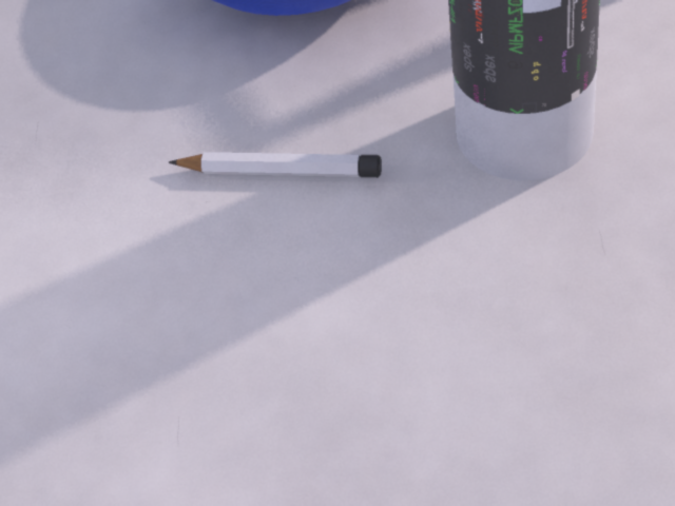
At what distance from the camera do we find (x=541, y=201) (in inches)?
23.28

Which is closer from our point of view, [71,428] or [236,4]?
[71,428]

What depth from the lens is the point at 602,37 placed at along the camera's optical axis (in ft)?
2.138

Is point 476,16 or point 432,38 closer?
point 476,16

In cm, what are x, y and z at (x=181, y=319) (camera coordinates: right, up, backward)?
(-6.3, -2.7, -57.2)

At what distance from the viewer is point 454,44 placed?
1.869 feet

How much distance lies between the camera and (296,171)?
61.0 centimetres

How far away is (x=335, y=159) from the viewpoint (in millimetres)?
607

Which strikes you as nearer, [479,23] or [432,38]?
[479,23]

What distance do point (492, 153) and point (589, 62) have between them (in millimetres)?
57

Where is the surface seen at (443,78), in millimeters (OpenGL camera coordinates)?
(49, 80, -646)

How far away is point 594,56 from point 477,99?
0.164 ft

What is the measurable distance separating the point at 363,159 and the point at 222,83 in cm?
9.4

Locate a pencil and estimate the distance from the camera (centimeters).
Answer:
(284, 164), 61.0 centimeters

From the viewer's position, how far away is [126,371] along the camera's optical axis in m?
0.558

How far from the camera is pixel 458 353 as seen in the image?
546 mm

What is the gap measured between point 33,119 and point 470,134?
20.9cm

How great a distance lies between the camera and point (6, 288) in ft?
1.944
